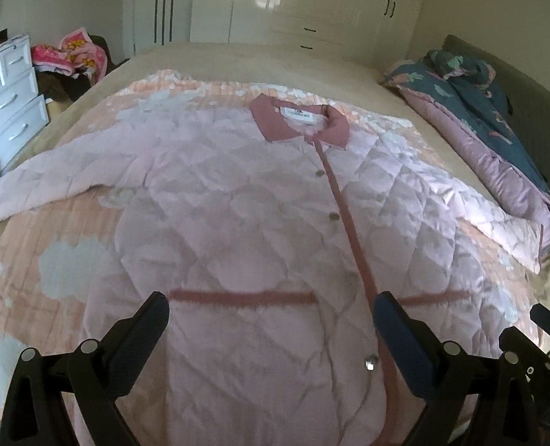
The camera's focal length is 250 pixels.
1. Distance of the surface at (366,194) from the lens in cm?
38.2 centimetres
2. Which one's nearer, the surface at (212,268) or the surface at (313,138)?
The surface at (212,268)
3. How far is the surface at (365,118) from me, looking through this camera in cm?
63.7 centimetres
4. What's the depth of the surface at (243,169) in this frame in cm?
36.7 centimetres
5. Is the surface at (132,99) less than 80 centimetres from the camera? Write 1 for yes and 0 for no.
1
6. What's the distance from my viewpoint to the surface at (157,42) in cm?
228.2 centimetres
